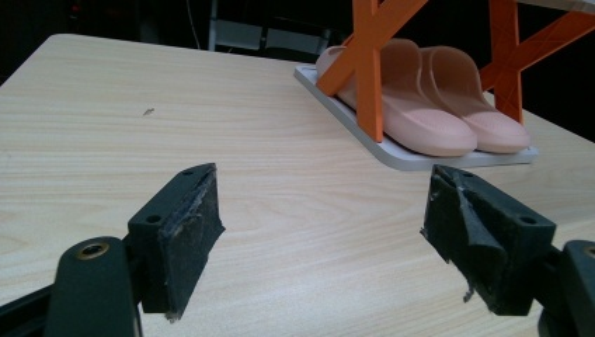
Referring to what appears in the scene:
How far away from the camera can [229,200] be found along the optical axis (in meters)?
0.201

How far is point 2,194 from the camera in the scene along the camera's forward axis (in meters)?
0.165

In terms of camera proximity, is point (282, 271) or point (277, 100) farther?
point (277, 100)

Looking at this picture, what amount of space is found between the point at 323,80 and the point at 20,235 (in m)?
0.318

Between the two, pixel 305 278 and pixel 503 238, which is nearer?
pixel 503 238

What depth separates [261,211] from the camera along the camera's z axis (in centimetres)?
19.9

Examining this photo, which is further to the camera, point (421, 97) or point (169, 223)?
point (421, 97)

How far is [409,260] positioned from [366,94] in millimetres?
173

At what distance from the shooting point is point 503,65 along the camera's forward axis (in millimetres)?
402

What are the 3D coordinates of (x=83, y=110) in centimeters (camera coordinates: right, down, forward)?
(-17.9, -4.9, 25.2)

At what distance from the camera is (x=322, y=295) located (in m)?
0.156

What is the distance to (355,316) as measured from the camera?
5.93 inches

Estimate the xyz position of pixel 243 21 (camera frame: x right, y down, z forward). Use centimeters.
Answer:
(-34.1, -92.7, 191.6)

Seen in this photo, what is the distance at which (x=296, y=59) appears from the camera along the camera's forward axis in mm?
1331

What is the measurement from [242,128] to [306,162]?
7.2cm

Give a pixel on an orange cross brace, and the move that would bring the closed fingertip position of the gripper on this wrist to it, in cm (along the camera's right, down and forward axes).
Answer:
[369, 77], offset (6.2, -9.7, 18.7)

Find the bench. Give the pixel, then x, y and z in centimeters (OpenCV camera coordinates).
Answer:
(148, 110), at (-13.5, -5.3, 27.5)

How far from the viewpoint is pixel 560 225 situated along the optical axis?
26.7 cm

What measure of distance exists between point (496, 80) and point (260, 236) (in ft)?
1.337
